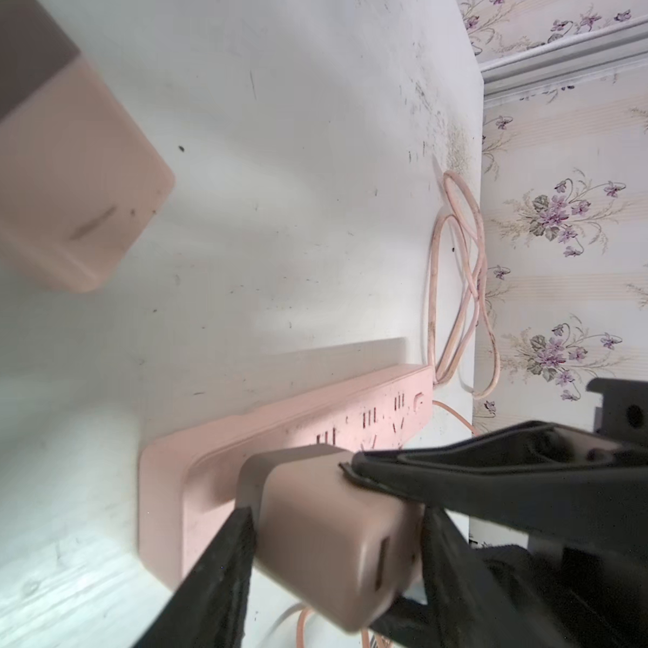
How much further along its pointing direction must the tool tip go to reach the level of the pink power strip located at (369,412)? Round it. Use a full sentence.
Counting only the direction the gripper points, the pink power strip located at (369,412) is ahead of the jaw tips by 10 centimeters.
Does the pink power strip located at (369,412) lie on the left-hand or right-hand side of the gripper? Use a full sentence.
Compared with the jaws, the pink power strip located at (369,412) is off to the right.
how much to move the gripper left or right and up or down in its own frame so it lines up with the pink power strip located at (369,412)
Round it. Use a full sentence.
To line the gripper up with the pink power strip located at (369,412) in its own frame, it should move 2 centimeters right and 5 centimeters down.
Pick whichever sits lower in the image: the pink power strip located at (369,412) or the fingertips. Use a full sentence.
In the image, the fingertips appear lower than the pink power strip located at (369,412).
